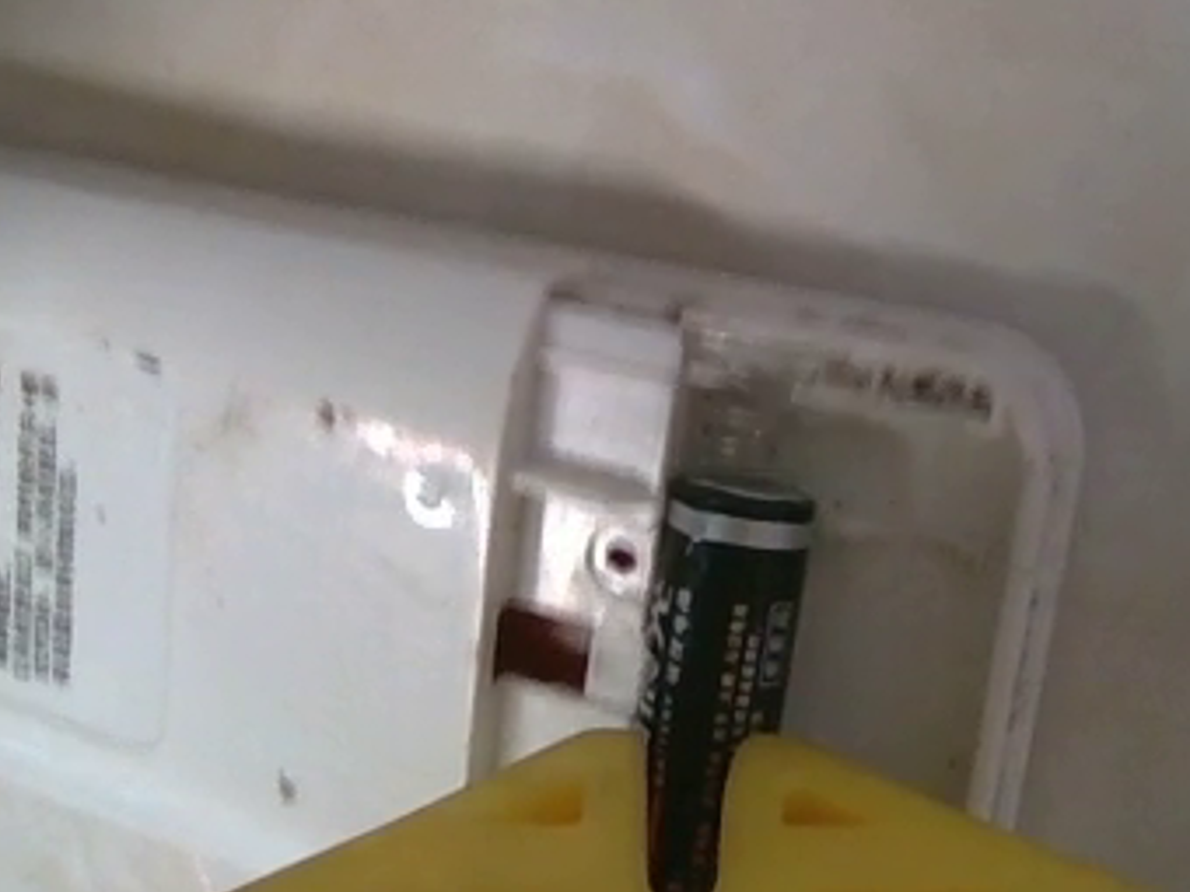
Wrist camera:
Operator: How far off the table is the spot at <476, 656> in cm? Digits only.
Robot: 1.7
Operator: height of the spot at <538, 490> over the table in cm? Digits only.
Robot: 1.6
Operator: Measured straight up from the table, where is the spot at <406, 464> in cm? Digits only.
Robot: 1.7
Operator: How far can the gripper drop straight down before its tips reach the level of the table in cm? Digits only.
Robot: 1.6
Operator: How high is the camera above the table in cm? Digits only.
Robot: 9.9
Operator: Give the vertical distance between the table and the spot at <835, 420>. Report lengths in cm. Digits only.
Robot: 0.0
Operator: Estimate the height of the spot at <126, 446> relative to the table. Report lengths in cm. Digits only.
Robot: 1.8
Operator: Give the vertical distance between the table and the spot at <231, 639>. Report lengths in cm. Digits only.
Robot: 1.7
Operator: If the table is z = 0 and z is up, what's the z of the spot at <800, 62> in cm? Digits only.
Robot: 0.0
